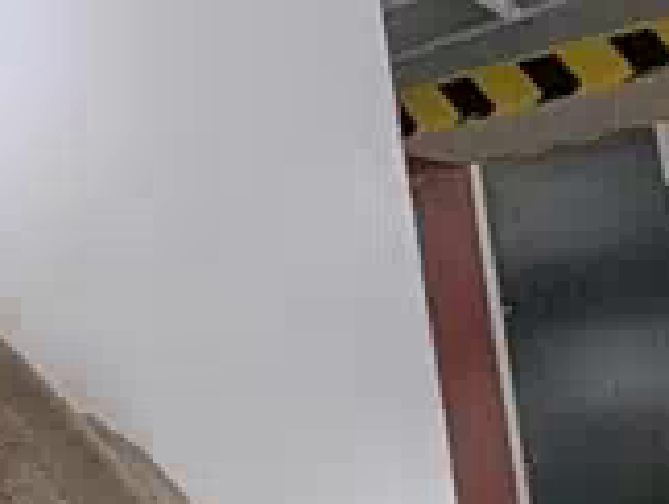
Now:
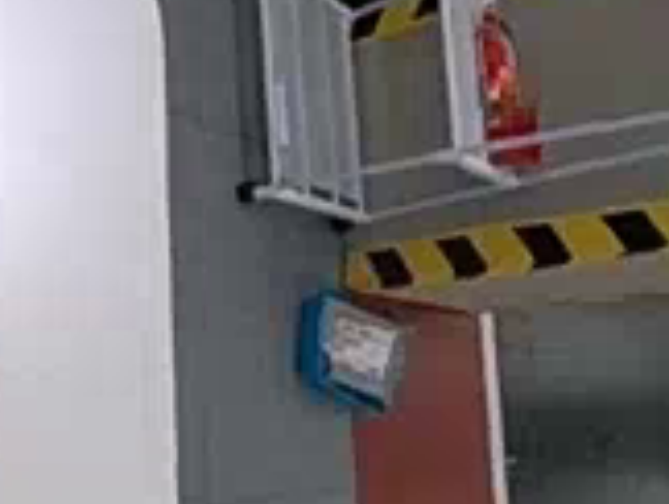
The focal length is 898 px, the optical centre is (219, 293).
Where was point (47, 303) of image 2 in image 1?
[300, 12]
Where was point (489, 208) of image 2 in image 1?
[495, 44]
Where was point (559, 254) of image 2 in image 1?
[567, 83]
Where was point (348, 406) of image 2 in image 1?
hidden
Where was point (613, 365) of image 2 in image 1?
[586, 214]
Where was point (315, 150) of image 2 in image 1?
out of view
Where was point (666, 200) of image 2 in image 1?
out of view
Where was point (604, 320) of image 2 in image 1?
[576, 169]
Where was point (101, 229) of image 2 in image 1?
out of view
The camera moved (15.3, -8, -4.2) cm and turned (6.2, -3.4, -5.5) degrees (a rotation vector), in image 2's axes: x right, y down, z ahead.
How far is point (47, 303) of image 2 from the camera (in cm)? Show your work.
Match in image 1: (300, 12)
Lens distortion: small
Without the rotation = (300, 12) rotated by (-6.2, 3.4, 5.5) degrees = (373, 125)
Parallax in x = 373 − 47 = 326 px
Pixels from centre = 373 − 219 = 154 px
Depth = (focal length × move right − pixels from centre × move ahead) ÷ parallax = (898 × 15.3 − 154 × (-4.2)) ÷ 326 = (13739.4 − (-646.8)) ÷ 326 = 14386.2 ÷ 326 = 44.1 cm
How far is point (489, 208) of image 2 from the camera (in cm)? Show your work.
Match in image 1: (495, 44)
Lens distortion: small
Without the rotation = (495, 44) rotated by (-6.2, 3.4, 5.5) degrees = (566, 172)
Parallax in x = 566 − 489 = 77 px
Pixels from centre = 566 − 219 = 347 px
Depth = (focal length × move right − pixels from centre × move ahead) ÷ parallax = (898 × 15.3 − 347 × (-4.2)) ÷ 77 = (13739.4 − (-1457.4)) ÷ 77 = 15196.8 ÷ 77 = 197.4 cm
